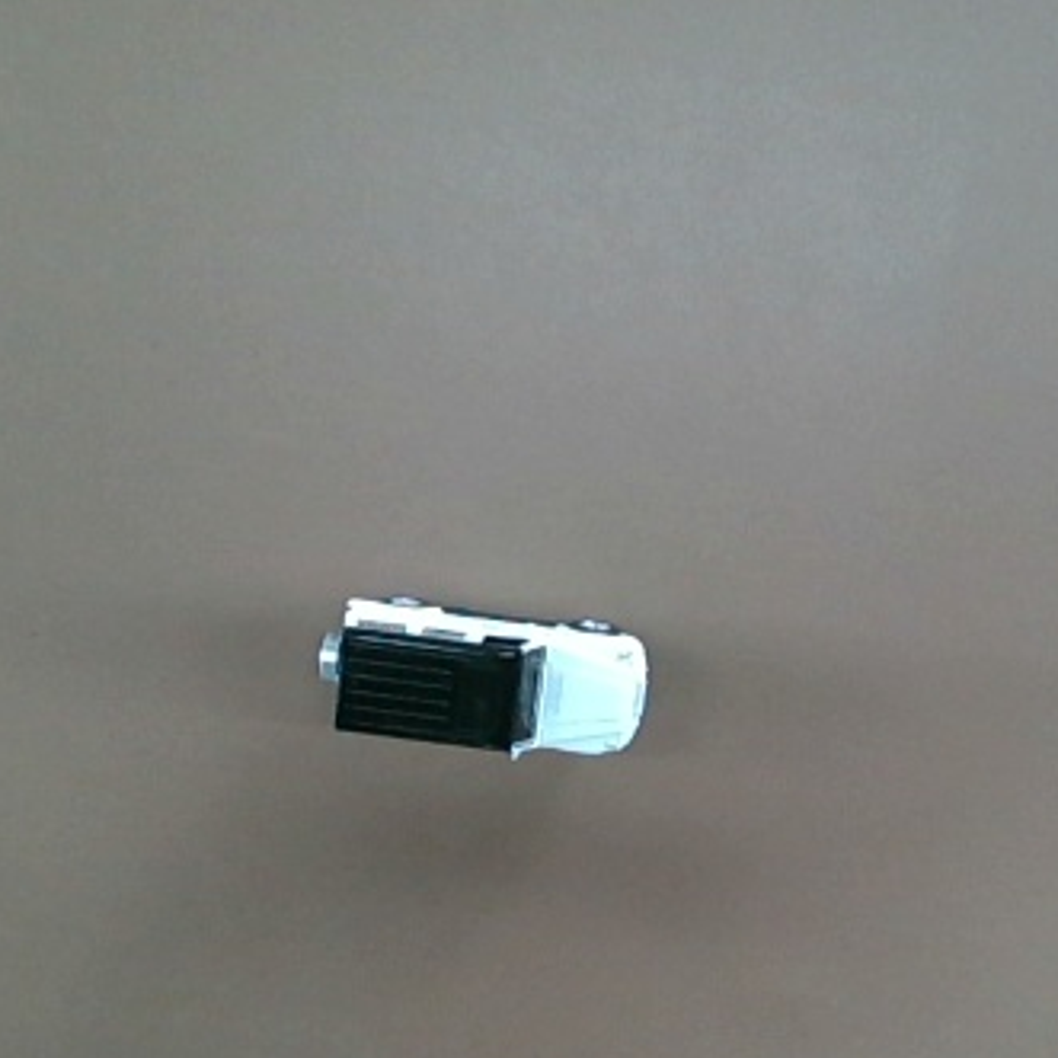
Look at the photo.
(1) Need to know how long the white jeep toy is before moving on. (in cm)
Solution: 13.0 centimeters
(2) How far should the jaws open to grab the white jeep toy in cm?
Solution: 5.4 centimeters
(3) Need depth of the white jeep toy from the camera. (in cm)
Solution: 47.8 centimeters
